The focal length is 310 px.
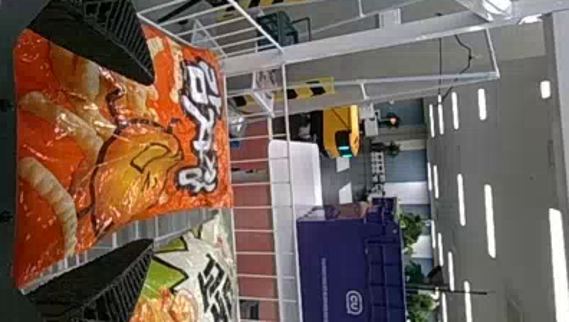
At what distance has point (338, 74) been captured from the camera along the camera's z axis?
197.0 centimetres

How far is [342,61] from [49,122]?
6.470ft

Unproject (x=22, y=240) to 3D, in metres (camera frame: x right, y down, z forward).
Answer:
(-0.118, 0.036, 0.136)

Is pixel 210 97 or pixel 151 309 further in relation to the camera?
pixel 210 97

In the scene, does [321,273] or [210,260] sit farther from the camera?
[321,273]

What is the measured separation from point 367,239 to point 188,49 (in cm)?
80.9

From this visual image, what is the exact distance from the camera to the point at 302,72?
6.623ft

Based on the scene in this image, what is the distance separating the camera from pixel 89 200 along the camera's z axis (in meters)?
0.162

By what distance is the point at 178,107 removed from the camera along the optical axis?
0.222 meters

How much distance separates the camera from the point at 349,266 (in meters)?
0.946

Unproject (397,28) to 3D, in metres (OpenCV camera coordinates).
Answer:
(0.111, -0.131, 0.307)

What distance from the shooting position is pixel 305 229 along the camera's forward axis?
1001 mm

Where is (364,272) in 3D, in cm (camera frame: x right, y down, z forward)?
(23.7, 33.2, 93.0)

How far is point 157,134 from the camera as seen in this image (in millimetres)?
200

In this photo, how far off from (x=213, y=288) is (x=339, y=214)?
0.789m

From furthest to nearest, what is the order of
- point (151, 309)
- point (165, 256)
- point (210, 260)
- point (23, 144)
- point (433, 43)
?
point (433, 43)
point (210, 260)
point (165, 256)
point (151, 309)
point (23, 144)

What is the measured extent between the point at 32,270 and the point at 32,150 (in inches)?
2.23

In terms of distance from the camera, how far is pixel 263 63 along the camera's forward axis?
14.12 inches

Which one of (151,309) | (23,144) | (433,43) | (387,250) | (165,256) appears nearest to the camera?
(23,144)

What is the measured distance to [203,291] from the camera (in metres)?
0.267

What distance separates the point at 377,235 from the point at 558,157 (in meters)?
0.668

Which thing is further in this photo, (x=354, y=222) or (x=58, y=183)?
(x=354, y=222)

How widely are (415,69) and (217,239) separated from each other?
1813 mm
